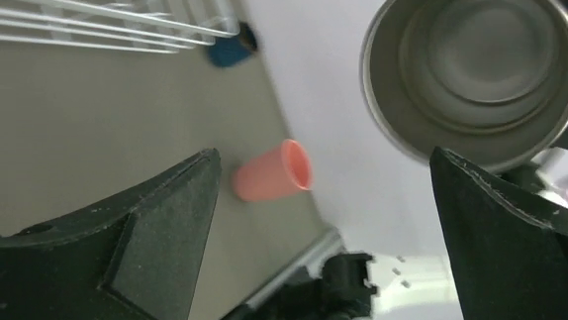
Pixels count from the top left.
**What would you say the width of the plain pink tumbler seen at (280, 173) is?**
7.0 centimetres

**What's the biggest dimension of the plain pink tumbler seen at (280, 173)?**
12.2 centimetres

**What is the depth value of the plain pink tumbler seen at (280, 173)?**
55.3 centimetres

